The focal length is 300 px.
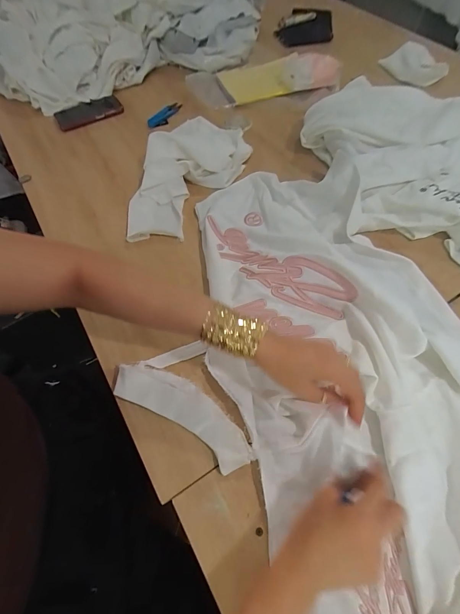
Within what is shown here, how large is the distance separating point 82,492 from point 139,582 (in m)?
0.114

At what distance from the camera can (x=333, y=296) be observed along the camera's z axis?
0.470 m

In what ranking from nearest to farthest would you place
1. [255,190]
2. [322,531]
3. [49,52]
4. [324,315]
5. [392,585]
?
[322,531] < [392,585] < [324,315] < [255,190] < [49,52]

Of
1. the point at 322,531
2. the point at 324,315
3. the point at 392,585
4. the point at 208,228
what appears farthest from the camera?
the point at 208,228

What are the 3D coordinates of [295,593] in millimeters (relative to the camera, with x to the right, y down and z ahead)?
(57, 246, 255)

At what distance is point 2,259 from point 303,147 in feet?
1.994

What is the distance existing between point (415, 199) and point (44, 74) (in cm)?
95.2

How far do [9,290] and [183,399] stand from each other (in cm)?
24.0

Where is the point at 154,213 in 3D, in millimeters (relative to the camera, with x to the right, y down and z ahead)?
(-148, -182, 577)

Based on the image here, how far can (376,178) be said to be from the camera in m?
0.532

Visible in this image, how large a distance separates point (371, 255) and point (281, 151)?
1.053 ft

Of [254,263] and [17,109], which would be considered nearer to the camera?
[254,263]

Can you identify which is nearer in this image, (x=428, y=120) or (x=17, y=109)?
(x=428, y=120)

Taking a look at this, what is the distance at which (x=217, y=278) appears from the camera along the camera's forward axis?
0.489 m

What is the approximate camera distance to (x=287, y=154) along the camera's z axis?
64.9 cm

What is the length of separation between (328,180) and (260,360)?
0.386 meters

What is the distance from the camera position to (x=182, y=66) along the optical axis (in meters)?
0.890

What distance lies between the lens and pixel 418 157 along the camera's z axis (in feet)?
1.742

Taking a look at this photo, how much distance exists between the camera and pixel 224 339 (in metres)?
0.330

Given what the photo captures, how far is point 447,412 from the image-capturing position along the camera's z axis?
1.212 ft

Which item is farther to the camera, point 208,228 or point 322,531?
point 208,228

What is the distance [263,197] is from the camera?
583 mm

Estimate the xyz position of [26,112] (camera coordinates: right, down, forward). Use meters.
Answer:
(-0.543, -0.520, 0.792)
